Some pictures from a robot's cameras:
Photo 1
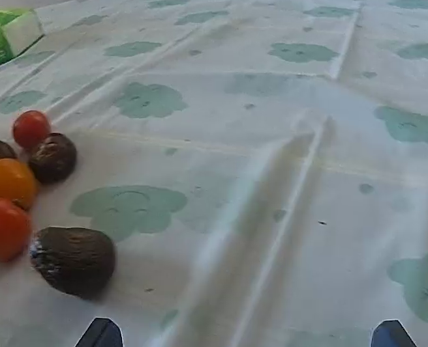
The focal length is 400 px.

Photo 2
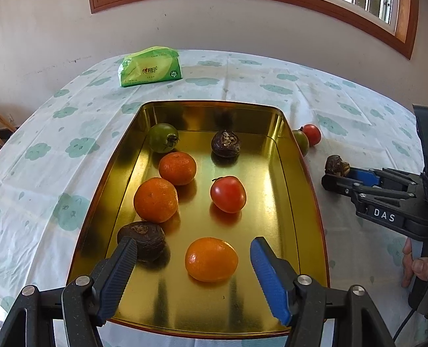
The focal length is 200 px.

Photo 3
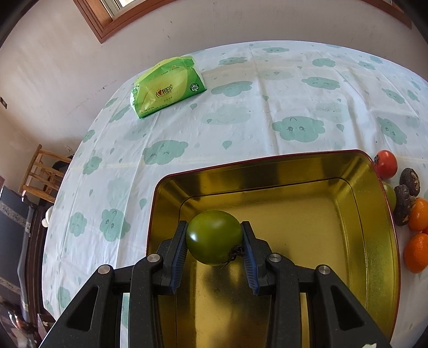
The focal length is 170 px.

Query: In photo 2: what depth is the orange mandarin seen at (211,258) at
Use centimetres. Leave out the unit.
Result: 13.3
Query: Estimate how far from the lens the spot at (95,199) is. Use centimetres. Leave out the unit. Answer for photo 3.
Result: 22.0
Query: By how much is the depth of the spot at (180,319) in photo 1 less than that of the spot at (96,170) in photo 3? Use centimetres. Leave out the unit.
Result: 10.2
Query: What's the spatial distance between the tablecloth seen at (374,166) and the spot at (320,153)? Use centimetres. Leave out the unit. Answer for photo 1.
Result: 3.2
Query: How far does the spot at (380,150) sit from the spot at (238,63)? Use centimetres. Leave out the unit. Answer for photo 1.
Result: 16.5
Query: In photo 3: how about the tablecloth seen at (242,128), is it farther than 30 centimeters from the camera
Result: no
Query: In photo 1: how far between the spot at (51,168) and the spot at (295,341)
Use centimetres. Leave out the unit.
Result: 18.1
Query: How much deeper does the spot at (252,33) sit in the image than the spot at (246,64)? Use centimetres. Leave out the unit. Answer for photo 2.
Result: 18.1
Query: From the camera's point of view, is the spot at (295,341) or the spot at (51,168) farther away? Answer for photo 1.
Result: spot at (51,168)
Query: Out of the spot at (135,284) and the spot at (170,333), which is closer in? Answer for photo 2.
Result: spot at (170,333)
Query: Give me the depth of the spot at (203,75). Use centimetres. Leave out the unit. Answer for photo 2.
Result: 42.0
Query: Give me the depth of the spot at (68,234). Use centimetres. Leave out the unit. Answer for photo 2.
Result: 16.2
